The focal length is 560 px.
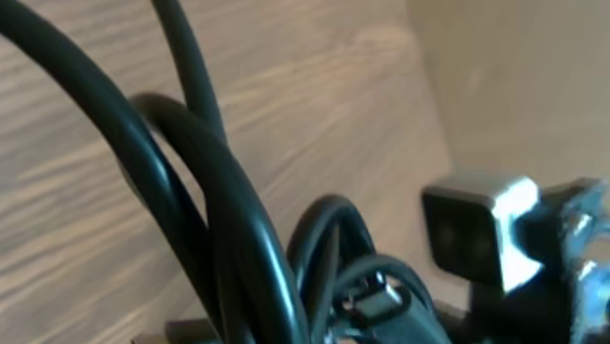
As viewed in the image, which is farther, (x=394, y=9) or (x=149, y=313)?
(x=394, y=9)

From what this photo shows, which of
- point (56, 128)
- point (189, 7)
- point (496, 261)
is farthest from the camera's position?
point (189, 7)

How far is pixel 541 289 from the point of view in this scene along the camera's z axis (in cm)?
21.3

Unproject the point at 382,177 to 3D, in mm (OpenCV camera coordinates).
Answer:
(87, 6, 631)

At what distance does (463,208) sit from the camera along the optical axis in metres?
0.216

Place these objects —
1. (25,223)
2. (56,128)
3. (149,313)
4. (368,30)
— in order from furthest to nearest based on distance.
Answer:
(368,30), (149,313), (56,128), (25,223)

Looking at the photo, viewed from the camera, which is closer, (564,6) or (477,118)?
(564,6)

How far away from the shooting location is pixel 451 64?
0.838 meters

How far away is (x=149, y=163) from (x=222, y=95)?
12.92 inches

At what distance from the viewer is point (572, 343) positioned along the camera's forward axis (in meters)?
0.211

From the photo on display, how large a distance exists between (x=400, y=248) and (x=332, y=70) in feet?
0.704

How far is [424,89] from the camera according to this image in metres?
0.829

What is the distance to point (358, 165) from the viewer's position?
1.908 feet

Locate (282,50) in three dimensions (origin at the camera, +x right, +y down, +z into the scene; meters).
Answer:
(-0.020, -0.105, 0.488)

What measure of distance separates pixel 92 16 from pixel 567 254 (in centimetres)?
26.6

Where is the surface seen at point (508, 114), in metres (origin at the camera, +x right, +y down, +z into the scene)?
(0.300, -0.084, 0.830)

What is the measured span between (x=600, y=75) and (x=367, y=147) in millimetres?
383

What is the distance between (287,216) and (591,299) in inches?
10.35

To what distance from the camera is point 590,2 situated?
737mm

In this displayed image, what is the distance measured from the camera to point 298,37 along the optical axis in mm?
518

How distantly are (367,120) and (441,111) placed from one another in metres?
0.288

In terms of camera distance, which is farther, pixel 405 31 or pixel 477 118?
pixel 477 118

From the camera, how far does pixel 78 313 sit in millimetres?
271
